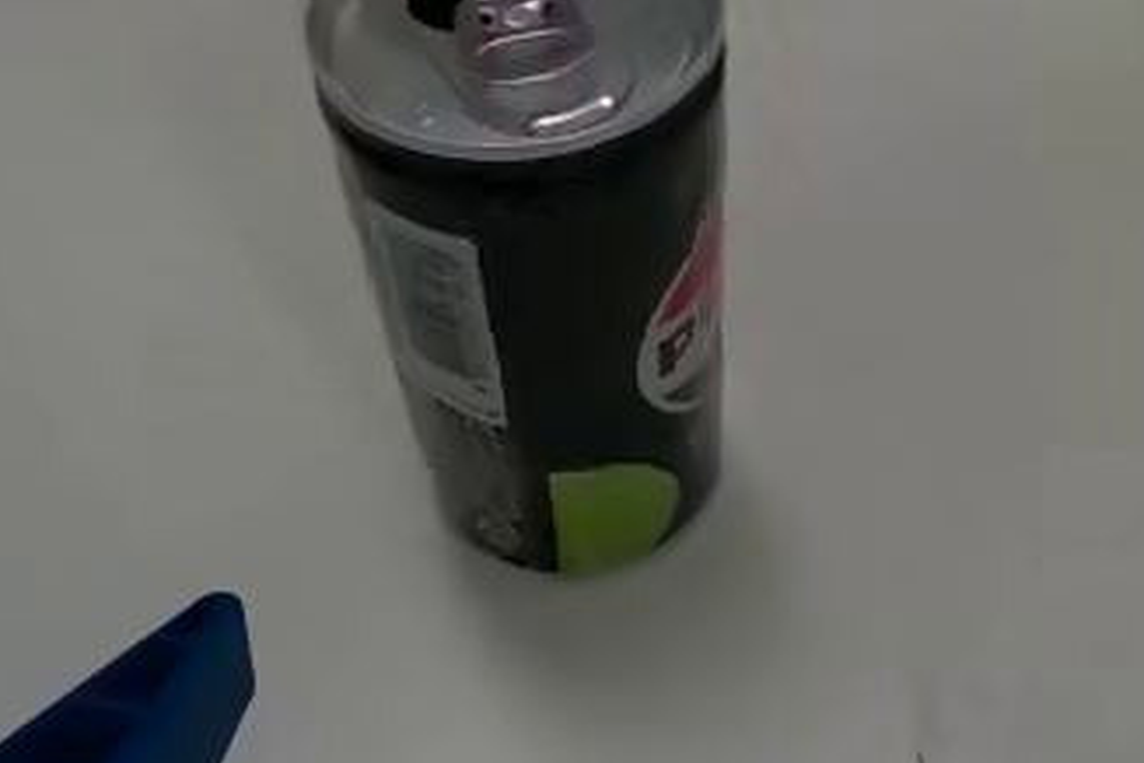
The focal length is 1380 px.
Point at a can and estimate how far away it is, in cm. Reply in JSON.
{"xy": [526, 138], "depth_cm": 15.9}
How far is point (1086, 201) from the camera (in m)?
0.296
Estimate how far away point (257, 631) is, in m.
0.222
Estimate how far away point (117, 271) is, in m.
0.271
